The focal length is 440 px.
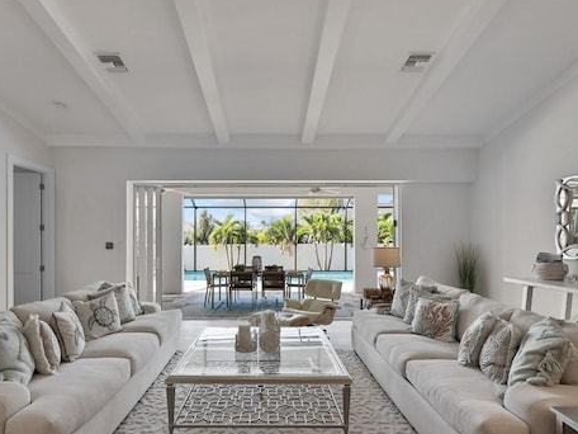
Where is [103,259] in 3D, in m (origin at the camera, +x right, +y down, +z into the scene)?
(-2.90, 0.67, 6.70)

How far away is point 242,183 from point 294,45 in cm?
323

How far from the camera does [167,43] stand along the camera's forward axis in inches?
160

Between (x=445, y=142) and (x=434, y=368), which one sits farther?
(x=445, y=142)

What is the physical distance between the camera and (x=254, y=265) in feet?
29.7

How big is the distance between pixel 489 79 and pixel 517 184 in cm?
159

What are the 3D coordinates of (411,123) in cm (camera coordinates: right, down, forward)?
(168, -128, 624)

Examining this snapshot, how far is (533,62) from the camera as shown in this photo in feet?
15.3

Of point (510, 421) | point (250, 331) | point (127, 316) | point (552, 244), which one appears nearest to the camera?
point (510, 421)

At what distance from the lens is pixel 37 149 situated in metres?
6.30

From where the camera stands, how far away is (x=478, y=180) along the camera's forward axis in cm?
711

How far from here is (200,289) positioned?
11.0 metres

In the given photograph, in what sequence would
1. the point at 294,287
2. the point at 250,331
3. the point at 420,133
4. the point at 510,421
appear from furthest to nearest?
the point at 294,287, the point at 420,133, the point at 250,331, the point at 510,421

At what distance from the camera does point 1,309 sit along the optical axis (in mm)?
5235

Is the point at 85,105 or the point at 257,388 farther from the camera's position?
the point at 85,105

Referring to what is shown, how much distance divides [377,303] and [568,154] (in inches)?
109

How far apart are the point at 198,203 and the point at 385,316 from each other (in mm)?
9104

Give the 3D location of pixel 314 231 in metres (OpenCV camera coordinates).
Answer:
(0.75, 0.44, 12.96)

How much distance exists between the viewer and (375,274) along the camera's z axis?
10.5m

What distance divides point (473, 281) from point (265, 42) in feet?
16.2

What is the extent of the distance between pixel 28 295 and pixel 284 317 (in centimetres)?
401

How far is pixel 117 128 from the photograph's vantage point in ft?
21.3
